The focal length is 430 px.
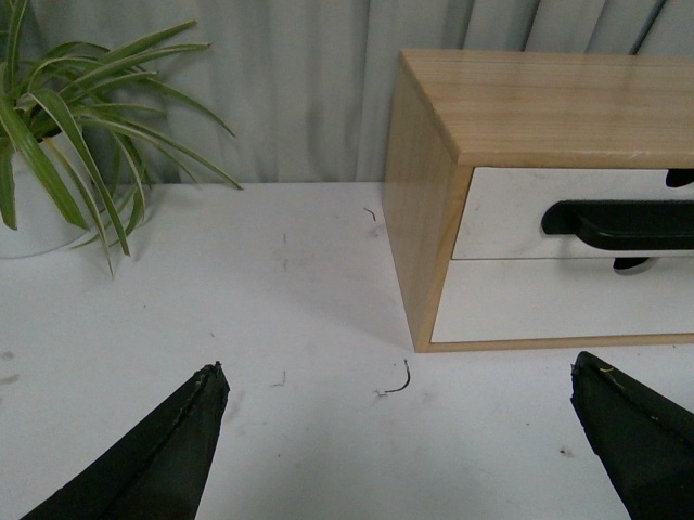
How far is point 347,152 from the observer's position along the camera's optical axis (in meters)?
0.61

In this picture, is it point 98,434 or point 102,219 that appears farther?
point 102,219

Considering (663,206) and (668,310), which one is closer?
(663,206)

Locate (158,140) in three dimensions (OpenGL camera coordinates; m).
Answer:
(-0.243, 0.163, -0.557)

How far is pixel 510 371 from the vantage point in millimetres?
392

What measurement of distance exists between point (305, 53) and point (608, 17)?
360mm

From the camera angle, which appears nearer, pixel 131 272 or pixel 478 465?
pixel 478 465

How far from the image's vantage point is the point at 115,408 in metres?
0.35

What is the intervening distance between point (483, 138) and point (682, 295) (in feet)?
0.81

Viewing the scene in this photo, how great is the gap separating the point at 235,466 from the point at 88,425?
124mm

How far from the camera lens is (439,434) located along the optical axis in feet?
1.13

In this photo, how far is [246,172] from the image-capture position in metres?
0.62

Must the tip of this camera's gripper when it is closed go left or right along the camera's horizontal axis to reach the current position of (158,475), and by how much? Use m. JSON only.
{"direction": "left", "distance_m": 0.040}

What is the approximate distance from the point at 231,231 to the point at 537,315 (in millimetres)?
360

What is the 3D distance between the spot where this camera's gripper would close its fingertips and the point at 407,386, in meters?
0.29

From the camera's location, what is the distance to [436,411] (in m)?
0.36

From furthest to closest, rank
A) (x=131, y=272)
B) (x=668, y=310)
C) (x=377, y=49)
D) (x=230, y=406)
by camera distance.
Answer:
(x=377, y=49), (x=131, y=272), (x=668, y=310), (x=230, y=406)

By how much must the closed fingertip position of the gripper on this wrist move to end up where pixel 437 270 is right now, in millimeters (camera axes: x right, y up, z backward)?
(62, 18, -236)

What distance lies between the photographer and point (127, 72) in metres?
0.49

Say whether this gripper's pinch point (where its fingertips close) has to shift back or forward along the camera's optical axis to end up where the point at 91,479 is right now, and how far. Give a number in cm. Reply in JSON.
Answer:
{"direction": "back", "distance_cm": 3.6}

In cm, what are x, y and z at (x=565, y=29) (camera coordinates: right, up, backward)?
(25.7, 27.8, -50.3)

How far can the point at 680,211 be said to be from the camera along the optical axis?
0.30 metres

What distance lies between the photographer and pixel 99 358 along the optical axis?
0.39 metres

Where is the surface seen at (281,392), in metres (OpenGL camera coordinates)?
(-0.056, -0.107, -0.367)

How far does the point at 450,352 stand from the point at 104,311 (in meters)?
0.34

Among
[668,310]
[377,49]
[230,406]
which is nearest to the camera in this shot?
[230,406]

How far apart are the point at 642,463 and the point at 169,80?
1.902 feet
